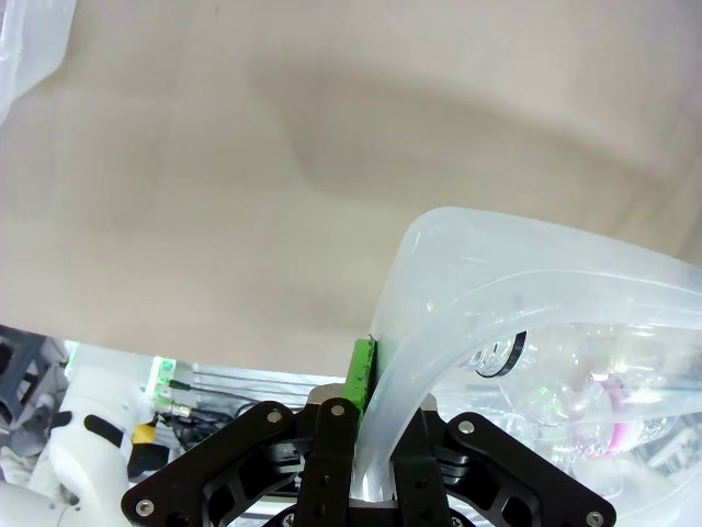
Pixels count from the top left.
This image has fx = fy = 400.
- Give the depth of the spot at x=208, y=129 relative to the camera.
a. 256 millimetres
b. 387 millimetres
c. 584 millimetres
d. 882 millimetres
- a.
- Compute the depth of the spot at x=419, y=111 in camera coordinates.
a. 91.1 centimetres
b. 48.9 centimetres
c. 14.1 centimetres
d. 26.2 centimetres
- d.
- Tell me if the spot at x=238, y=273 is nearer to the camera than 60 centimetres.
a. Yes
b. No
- a.
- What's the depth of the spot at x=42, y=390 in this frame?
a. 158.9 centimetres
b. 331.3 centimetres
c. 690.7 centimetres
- a.
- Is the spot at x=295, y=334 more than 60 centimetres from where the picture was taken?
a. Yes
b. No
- b.
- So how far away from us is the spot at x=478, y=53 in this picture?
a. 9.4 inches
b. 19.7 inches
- a.
